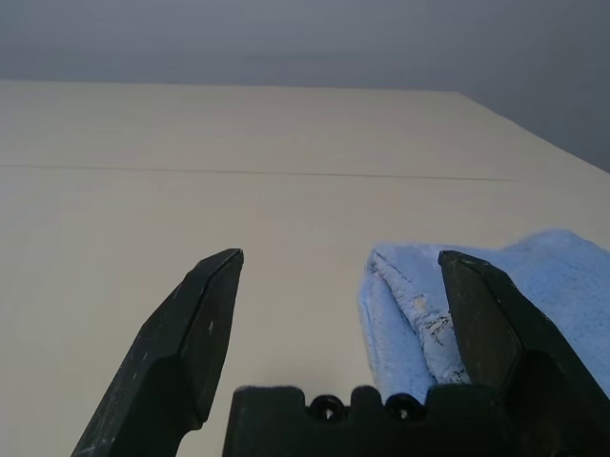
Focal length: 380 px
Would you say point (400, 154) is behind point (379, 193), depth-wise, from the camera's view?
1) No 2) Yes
2) Yes
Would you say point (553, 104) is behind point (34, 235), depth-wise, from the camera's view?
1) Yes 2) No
1) Yes
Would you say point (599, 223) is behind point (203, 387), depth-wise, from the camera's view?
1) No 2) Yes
2) Yes
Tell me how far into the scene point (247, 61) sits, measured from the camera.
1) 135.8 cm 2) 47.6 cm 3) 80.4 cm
3) 80.4 cm
